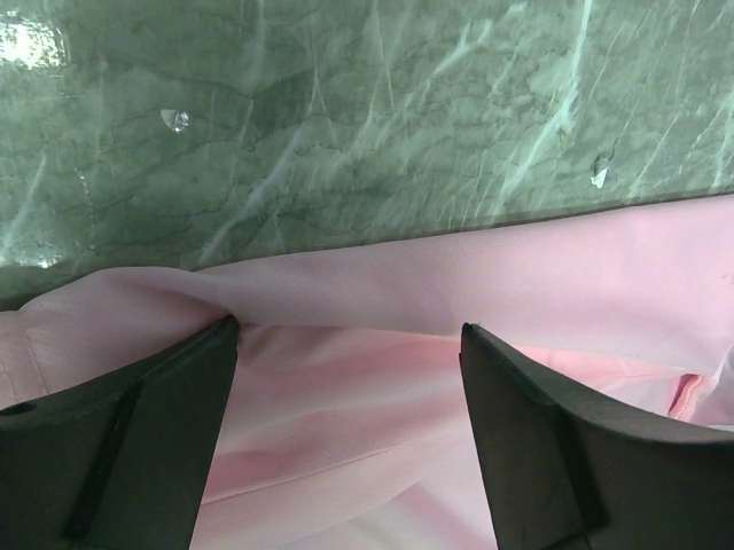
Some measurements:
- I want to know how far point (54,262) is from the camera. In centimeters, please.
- 12.4 cm
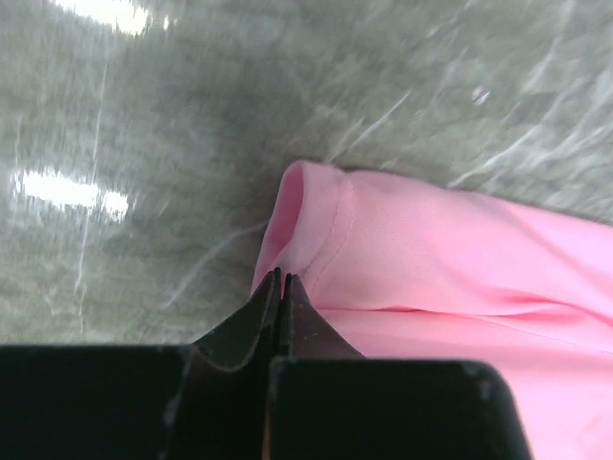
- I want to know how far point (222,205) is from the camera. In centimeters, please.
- 15.1 cm
